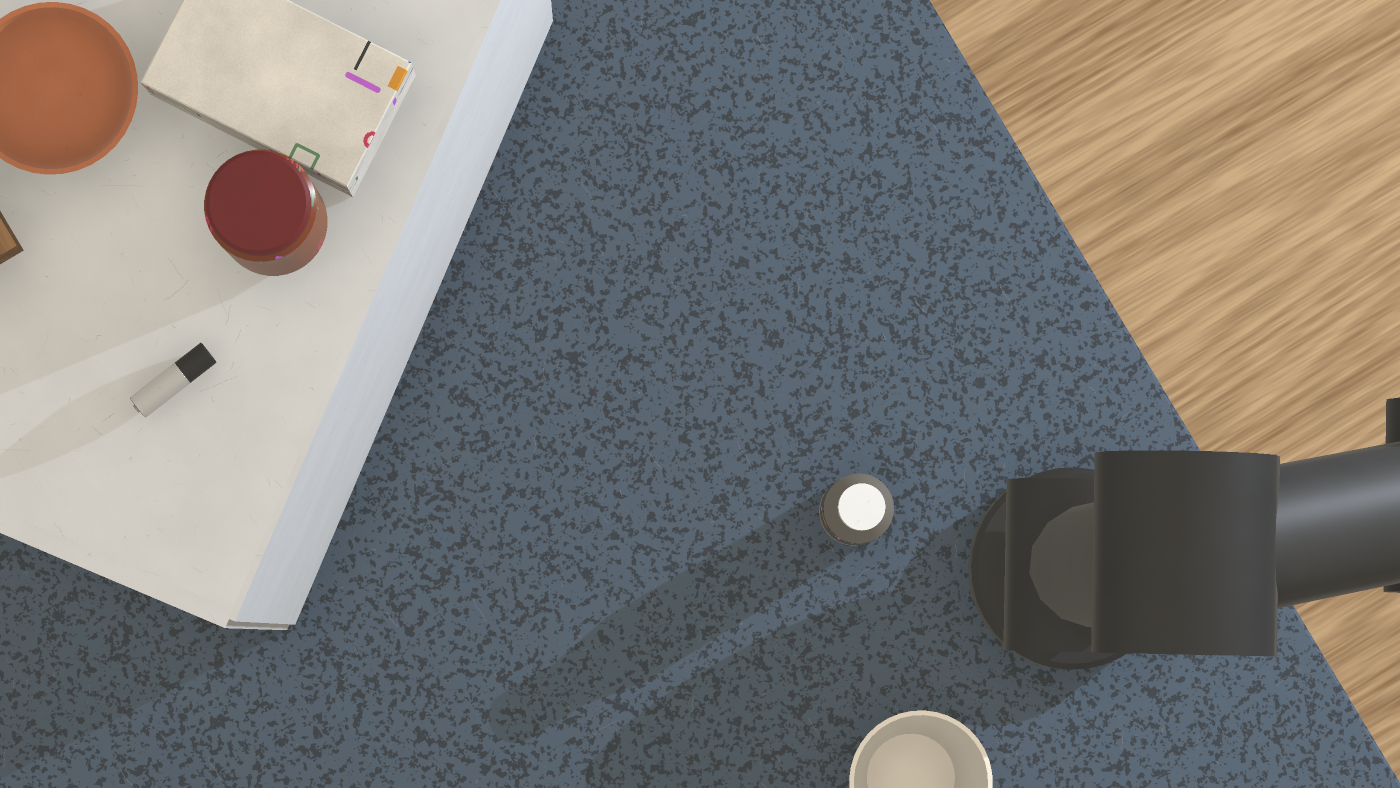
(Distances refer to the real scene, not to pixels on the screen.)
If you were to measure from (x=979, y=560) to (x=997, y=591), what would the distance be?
23mm

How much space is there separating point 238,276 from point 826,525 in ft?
1.98

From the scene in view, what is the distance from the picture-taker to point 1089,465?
10.783 ft

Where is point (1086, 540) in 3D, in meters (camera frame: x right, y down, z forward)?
(0.223, 0.084, 2.852)

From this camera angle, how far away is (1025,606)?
123.55 inches

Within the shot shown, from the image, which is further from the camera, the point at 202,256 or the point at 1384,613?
the point at 1384,613

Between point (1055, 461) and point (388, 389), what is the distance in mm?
447

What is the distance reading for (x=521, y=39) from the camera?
120.74 inches

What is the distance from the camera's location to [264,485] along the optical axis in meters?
2.75

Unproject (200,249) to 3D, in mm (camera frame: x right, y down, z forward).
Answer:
(-278, -80, 2752)

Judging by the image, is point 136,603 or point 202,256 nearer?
point 202,256

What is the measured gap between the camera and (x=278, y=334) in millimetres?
2750

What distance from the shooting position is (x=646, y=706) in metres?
3.27

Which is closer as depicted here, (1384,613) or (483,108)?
(483,108)

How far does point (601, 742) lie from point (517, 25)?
1.771 ft

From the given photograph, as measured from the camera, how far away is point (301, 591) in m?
3.19

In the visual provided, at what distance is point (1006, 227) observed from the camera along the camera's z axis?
3294 mm

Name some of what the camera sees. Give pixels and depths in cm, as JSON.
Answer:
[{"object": "jar", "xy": [265, 212], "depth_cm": 262.3}, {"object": "battery", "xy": [172, 380], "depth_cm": 273.3}]
